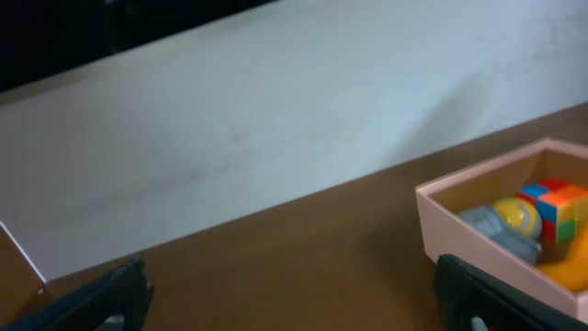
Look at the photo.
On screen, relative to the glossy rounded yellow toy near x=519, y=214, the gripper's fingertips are lower.
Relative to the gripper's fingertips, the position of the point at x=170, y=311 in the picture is lower.
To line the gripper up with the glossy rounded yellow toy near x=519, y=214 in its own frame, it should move 25.8 cm to the right and 12.7 cm down.
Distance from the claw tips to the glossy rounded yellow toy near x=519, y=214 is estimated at 35.6 cm.
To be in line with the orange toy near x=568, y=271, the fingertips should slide 23.6 cm to the right.
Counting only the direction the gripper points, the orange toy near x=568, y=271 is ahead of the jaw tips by 11.9 cm.
